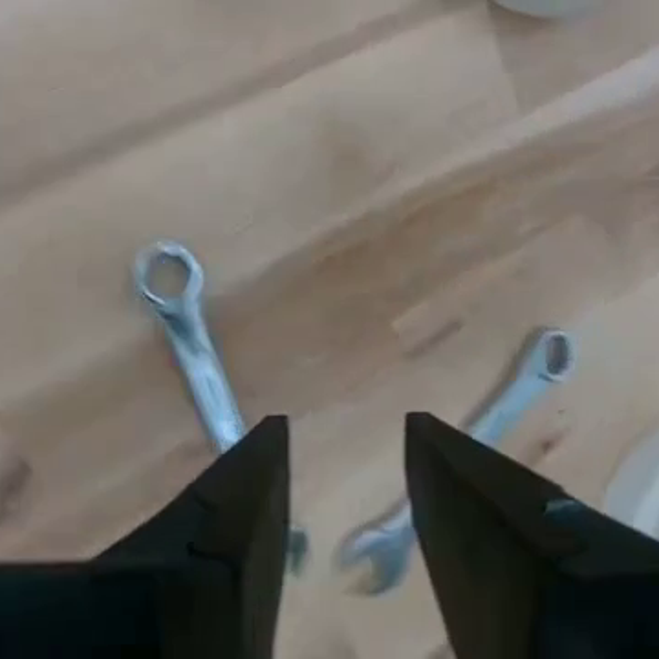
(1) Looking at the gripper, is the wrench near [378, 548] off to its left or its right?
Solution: Right.
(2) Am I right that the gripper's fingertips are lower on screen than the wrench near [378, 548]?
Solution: No.
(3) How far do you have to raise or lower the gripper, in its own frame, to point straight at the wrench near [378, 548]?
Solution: 3.9 in down.
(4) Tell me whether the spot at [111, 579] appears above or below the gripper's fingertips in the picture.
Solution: Below.
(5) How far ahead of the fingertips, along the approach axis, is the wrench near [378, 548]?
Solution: 3.3 in.
